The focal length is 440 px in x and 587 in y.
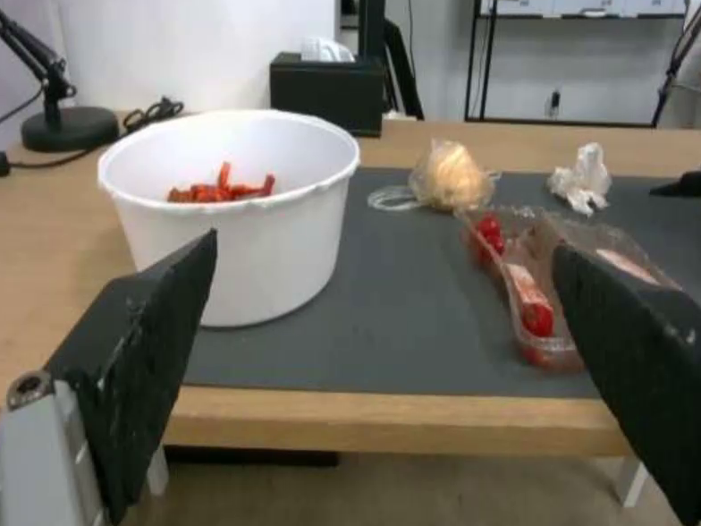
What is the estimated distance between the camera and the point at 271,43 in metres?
0.839

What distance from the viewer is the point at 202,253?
0.387ft

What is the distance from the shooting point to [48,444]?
6.7 cm

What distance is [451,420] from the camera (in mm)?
305

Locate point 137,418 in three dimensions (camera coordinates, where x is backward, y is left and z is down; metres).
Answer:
(-0.088, 0.043, 0.024)

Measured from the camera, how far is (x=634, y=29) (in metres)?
2.921

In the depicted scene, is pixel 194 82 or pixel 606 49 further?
pixel 606 49

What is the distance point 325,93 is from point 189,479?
36.29 inches

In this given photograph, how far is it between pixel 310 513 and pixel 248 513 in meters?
0.167

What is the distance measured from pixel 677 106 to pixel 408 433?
233.6 centimetres

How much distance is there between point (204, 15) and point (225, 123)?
0.427 metres

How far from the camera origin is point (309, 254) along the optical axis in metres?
0.362

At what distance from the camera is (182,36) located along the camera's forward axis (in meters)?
0.832

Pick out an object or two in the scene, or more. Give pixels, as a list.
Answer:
- bowl (233, 204)

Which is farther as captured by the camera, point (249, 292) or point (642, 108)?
point (642, 108)

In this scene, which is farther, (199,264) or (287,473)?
(287,473)

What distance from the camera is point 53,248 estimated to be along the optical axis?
1.513ft

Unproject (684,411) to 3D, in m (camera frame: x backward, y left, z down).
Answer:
(-0.080, -0.062, 0.021)
